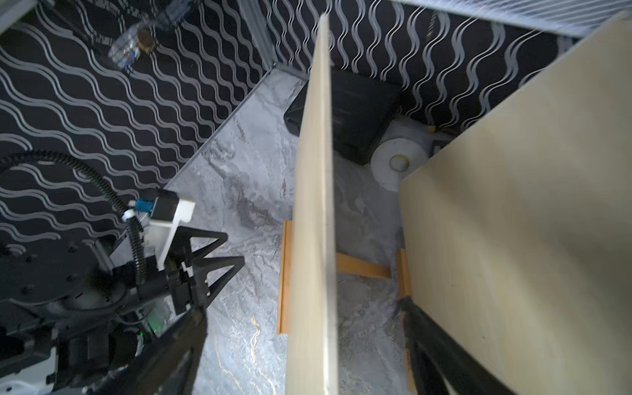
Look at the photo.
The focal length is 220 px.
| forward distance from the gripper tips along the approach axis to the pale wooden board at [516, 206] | 13.4 cm. |
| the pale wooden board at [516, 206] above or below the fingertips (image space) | Above. |
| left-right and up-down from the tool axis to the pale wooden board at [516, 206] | 21.3 cm right, then 2.3 cm down. |
